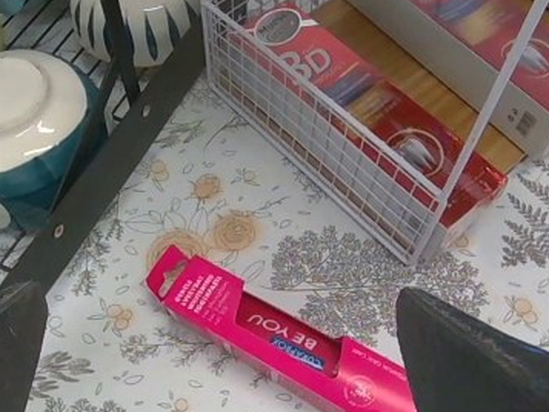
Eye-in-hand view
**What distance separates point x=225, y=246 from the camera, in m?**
0.387

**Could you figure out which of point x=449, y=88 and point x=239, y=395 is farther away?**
point x=449, y=88

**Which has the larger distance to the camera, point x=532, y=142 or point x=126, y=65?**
point x=532, y=142

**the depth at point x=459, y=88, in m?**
0.429

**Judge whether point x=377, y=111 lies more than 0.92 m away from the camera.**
No

